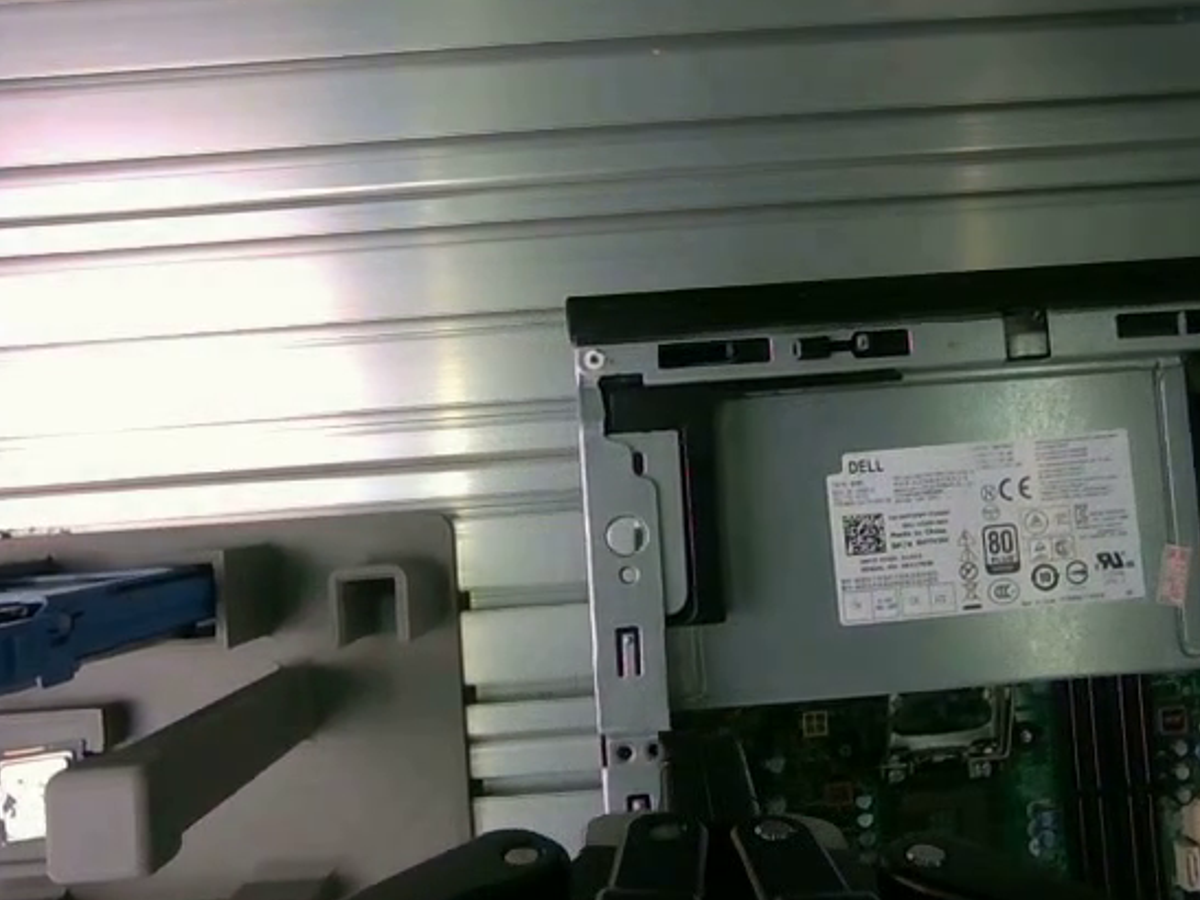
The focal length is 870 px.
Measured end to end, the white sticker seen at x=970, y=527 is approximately 7.7 centimetres.
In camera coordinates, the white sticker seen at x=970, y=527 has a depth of 21.6 centimetres.
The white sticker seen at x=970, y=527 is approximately 4.2 centimetres in width.
